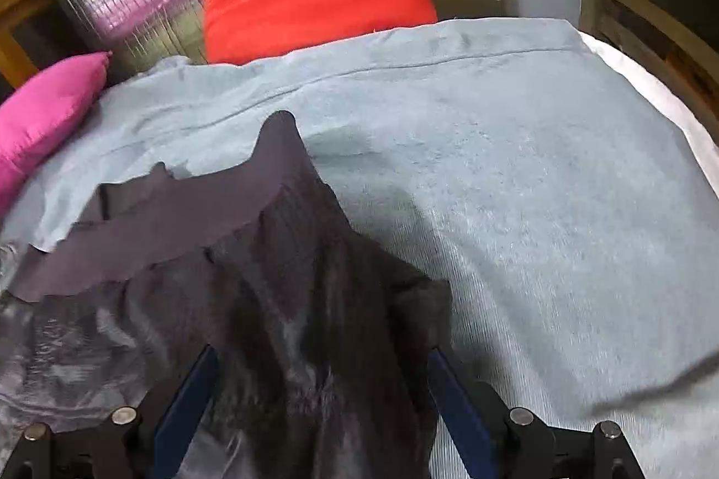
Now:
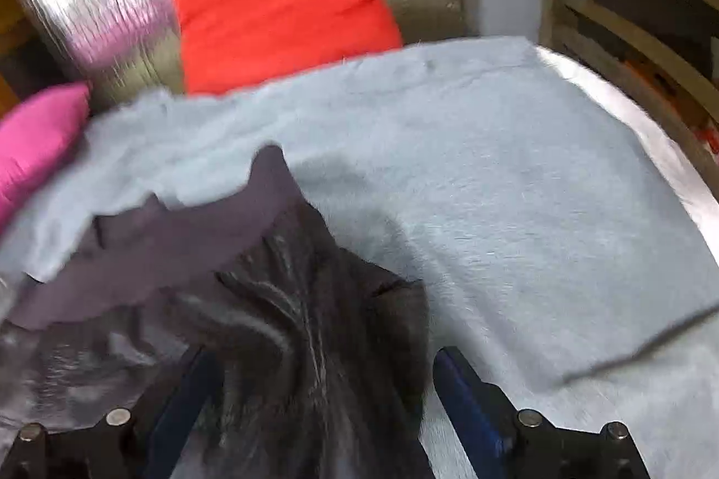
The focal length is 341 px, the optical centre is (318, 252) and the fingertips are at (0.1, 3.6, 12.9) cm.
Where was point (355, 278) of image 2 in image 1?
[370, 269]
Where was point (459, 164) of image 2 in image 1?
[494, 147]
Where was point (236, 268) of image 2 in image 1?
[236, 246]
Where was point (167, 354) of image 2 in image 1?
[150, 335]
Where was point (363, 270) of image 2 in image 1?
[380, 260]
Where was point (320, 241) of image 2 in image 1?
[330, 222]
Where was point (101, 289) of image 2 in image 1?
[99, 262]
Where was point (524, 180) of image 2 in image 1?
[565, 171]
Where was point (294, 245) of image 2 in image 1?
[300, 223]
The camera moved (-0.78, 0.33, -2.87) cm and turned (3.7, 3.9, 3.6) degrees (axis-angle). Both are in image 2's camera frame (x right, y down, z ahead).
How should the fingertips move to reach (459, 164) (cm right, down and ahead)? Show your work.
Match in image 1: (494, 147)
Lens distortion: too large to triangulate
Depth by eye ~ 25.8 cm
Right of the camera ~ 11.7 cm
Down from the camera ~ -7.3 cm
From the fingertips = (right, down, depth) - fingertips = (11.7, -7.3, 25.8) - (0.1, 3.6, 12.9) = (11.6, -10.9, 12.9) cm
Between the fingers? no
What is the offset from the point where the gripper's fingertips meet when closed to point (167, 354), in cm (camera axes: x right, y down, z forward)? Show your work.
Match in image 1: (150, 335)
Lens distortion: significant, but it mostly cancels in the depth
Corrected for the turn = (150, 335) rotated by (-3.7, -3.9, -3.6) degrees = (123, 374)
Shift in x = 123 - 167 = -44 px
Pixels from centre = 123 - 318 = -195 px
Depth = (focal length * move right - pixels from centre * move ahead) / shift = (341 * (-0.78) - (-195) * (-2.87)) / (-44) = (-265.98 - 559.65) / (-44) = -825.63 / (-44) = 18.8 cm
Right of the camera ~ -9.3 cm
Down from the camera ~ 6.3 cm
From the fingertips = (right, down, depth) - fingertips = (-9.3, 6.3, 18.8) - (0.1, 3.6, 12.9) = (-9.4, 2.7, 5.9) cm
Between the fingers? no
